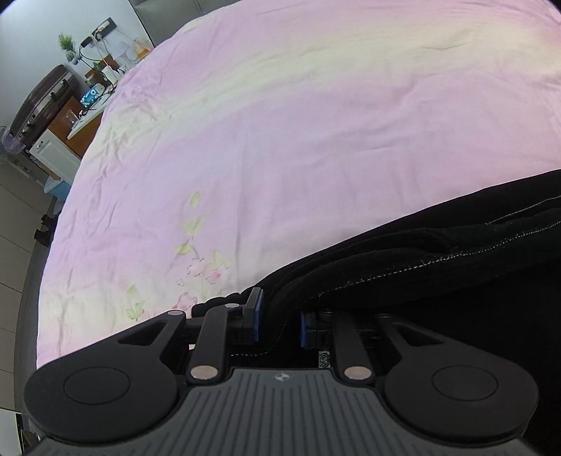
**Out of point 218,261 and the pink floral bed cover at 280,140, which one is the farther away?**
pink floral bed cover at 280,140

**Guess how far point 118,267 is from the lens. (Unit: cm) Digits only.**
33.2

**Quick one: depth of point 340,214? (Unit: cm) Digits only.**
25.8

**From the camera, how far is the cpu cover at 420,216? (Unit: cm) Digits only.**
Not in view

